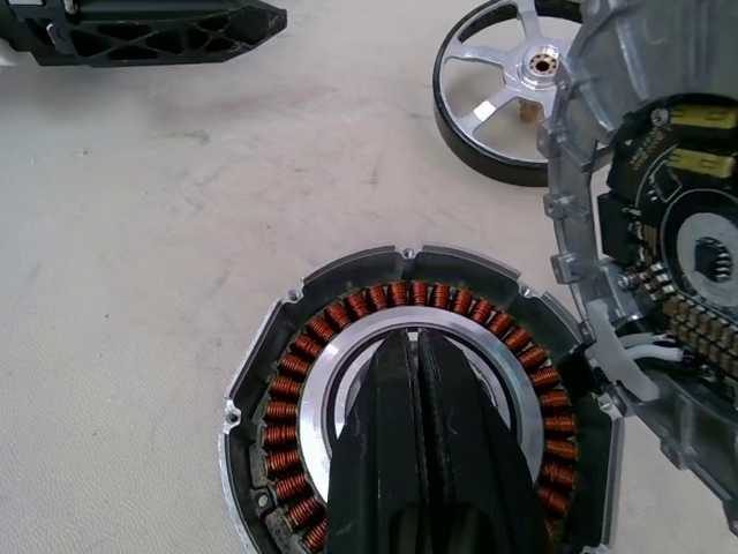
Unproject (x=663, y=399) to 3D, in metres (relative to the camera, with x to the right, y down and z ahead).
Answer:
(0.058, 0.024, 0.087)

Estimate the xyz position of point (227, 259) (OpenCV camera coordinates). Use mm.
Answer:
(-45, -6, 152)

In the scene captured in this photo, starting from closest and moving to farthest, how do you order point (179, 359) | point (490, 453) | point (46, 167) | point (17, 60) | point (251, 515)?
point (490, 453), point (251, 515), point (179, 359), point (46, 167), point (17, 60)

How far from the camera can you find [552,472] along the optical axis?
0.335 feet

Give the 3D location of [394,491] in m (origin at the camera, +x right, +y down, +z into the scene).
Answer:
(0.004, 0.029, 0.060)

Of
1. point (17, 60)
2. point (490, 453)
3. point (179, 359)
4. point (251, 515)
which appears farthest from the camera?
point (17, 60)

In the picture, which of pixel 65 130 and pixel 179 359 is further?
pixel 65 130

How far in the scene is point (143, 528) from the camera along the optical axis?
0.366 feet

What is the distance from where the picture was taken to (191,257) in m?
0.152

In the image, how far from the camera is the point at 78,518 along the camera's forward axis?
11.2 centimetres

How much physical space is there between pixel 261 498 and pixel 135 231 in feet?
0.332

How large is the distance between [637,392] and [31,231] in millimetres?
184

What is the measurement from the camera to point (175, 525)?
0.368ft

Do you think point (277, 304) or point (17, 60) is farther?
point (17, 60)

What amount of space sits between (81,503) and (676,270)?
0.143m

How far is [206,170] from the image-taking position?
0.171 meters

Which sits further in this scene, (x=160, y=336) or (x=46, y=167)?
(x=46, y=167)

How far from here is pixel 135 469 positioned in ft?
0.388

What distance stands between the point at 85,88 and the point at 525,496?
0.714ft

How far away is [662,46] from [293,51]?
0.190 m

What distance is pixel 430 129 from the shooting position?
19.1 centimetres

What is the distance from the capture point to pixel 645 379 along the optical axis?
0.289 ft

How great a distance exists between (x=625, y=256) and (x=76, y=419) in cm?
14.2
